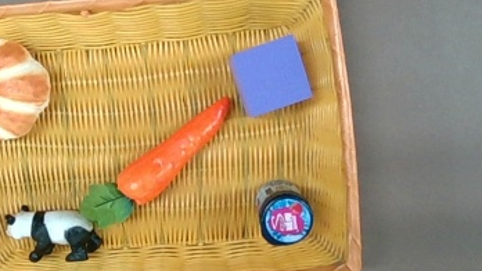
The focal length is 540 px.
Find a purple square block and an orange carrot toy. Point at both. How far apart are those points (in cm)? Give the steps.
Purple square block: at (269, 69), depth ≈ 49.1 cm
Orange carrot toy: at (143, 180), depth ≈ 52.7 cm
Gap across the image ≈ 15.7 cm
Depth gap = 52.7 - 49.1 = 3.6 cm
Straight-line distance = √(gap across the image² + depth gap²) = √(15.7² + 3.6²) = 16.1 cm
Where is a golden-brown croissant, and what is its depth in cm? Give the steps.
Pixel: (17, 79)
Edge pixels: (4, 39), (13, 138)
Size in the image = √((13 - 4)² + (138 - 39)²) = 99 px
Actual size ≈ 9.6 cm
Distance from the camera = focal length × actual size / size in the image = 540 × 9.6 / 99 = 52.4 cm
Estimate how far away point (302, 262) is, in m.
0.529
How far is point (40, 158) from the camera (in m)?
0.565
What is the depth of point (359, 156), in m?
0.563
